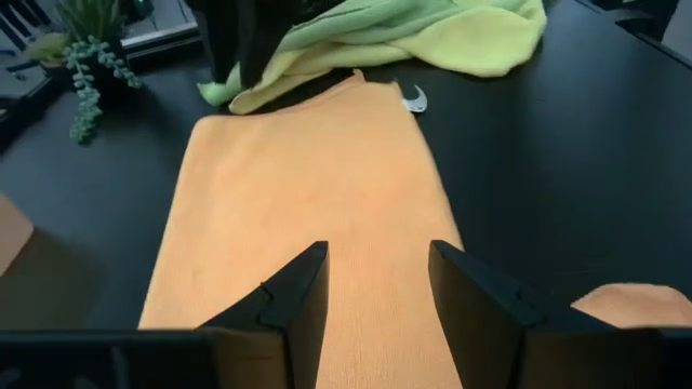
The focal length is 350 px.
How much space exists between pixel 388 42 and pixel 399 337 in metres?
0.312

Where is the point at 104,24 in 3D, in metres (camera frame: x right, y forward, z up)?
(-0.319, 0.452, 0.228)

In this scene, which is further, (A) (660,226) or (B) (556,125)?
(B) (556,125)

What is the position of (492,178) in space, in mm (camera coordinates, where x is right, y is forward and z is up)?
(96, 234, 13)

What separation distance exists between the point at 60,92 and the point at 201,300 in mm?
543

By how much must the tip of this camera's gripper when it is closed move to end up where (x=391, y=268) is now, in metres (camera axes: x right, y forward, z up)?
(0.015, 0.092, -0.021)

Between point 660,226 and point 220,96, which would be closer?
point 660,226

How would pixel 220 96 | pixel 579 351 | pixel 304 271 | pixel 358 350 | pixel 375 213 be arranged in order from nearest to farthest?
1. pixel 579 351
2. pixel 304 271
3. pixel 358 350
4. pixel 375 213
5. pixel 220 96

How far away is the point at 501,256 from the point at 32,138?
56.5 cm

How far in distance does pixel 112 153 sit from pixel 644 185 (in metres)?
0.463

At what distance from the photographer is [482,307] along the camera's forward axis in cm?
7.3

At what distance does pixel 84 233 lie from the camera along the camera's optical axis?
11.39 inches

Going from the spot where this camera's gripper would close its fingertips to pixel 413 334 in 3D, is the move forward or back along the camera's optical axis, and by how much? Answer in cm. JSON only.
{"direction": "forward", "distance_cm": 6.4}

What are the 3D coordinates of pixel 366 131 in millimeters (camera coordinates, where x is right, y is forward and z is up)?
(14, 289, 56)

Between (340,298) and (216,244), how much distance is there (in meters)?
0.102

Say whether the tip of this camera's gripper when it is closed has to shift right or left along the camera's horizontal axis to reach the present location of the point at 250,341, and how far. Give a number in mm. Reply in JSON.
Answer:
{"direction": "left", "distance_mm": 22}

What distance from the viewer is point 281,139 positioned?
30.8 cm

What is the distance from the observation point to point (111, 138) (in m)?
0.398

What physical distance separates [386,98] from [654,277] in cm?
22.6

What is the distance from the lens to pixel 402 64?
1.202 ft

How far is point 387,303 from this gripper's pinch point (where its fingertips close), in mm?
87

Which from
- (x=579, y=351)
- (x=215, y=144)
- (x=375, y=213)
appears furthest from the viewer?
(x=215, y=144)

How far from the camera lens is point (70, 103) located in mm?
506

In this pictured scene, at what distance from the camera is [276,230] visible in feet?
0.784

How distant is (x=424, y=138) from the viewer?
10.69 inches

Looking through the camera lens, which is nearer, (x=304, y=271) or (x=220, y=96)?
(x=304, y=271)

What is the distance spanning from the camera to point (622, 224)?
0.192m
